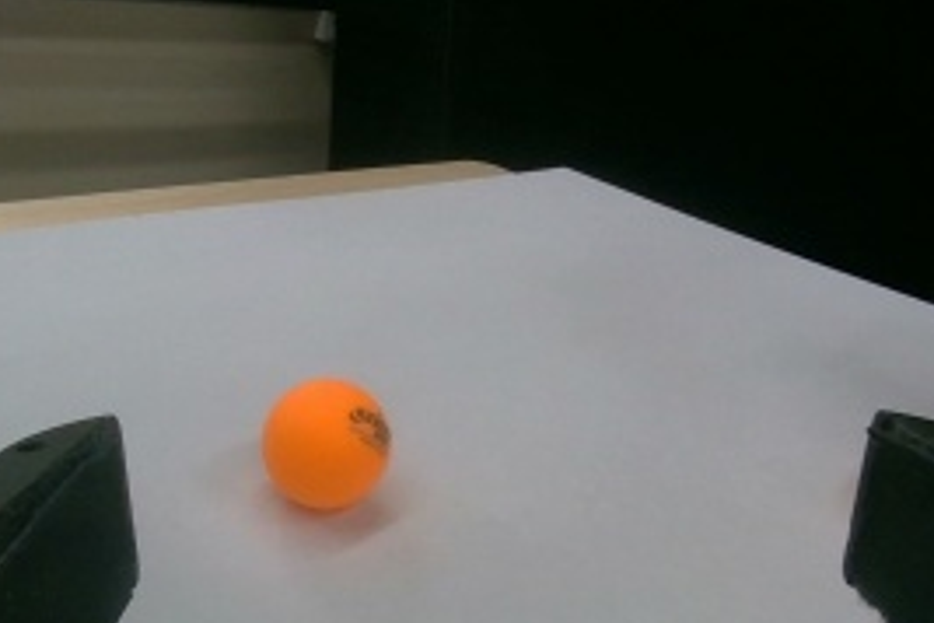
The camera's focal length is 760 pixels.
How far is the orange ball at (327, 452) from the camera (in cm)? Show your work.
Actual size ≈ 3.9 cm
Endpoints: (327, 379), (327, 509)
Apparent size = 509 - 379 = 130 px
Distance = focal length * actual size / apparent size = 760 * 3.9 / 130 = 22.8 cm
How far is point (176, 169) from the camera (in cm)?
162.9
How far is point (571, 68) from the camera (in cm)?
118.2
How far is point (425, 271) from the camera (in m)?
0.424
